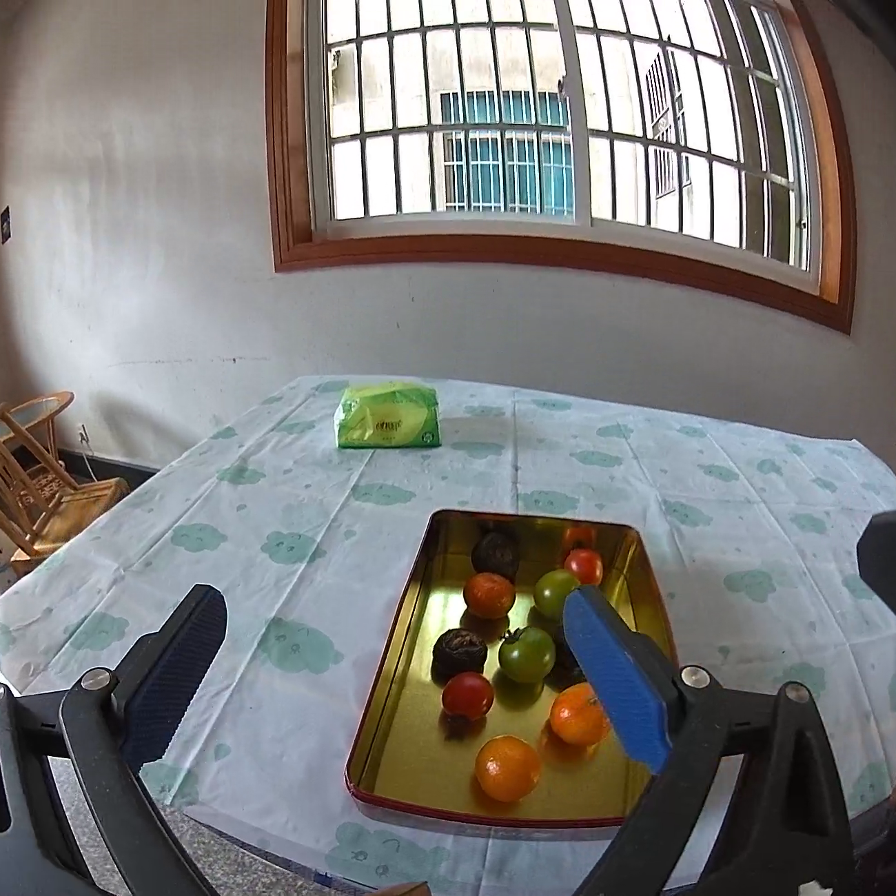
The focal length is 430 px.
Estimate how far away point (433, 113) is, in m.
0.86
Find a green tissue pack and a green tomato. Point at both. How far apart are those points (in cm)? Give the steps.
Green tissue pack: pixel (388, 415), depth ≈ 53.4 cm
Green tomato: pixel (526, 655), depth ≈ 23.5 cm
Difference in the image plane ≈ 20.3 cm
Depth difference = 53.4 − 23.5 = 29.9 cm
Straight-line distance = √(difference in the image plane² + depth difference²) = √(20.3² + 29.9²) = 36.1 cm
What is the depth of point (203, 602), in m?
0.09
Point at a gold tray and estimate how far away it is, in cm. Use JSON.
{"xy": [411, 760], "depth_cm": 20.5}
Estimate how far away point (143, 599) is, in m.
0.32
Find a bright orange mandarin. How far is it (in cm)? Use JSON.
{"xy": [506, 766], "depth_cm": 17.2}
